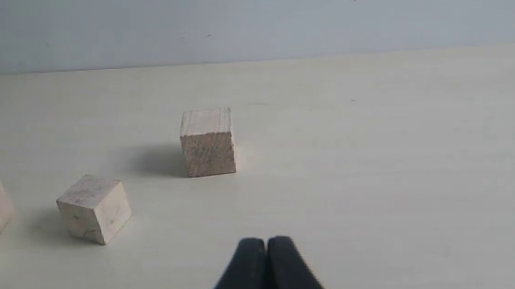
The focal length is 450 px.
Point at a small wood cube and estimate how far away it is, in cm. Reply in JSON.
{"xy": [94, 208], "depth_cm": 36.4}
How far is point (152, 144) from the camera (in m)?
0.514
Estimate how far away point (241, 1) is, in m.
0.649
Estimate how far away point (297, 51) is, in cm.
68.5
